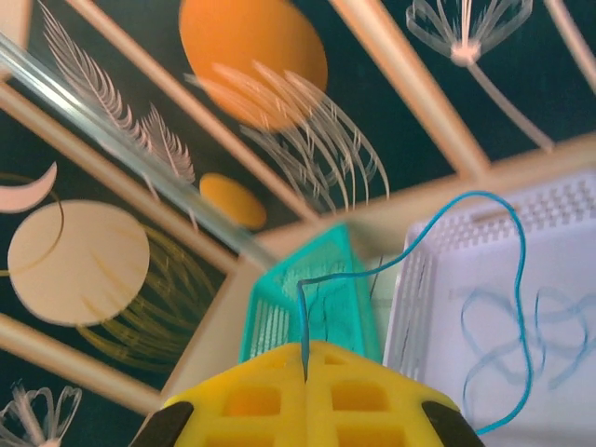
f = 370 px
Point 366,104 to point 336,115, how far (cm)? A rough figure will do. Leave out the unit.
5
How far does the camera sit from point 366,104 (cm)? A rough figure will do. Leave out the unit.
50
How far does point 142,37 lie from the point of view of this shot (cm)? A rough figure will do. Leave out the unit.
56
